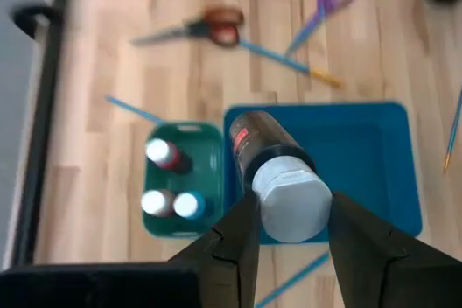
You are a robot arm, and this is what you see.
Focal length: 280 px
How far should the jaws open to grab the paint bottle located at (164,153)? 3.1 cm.
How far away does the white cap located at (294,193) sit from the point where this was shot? 9.7 cm.
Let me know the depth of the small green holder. 43.4 cm.
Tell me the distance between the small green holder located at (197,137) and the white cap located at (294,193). 35.9 cm.
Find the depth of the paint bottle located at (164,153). 33.8 cm.
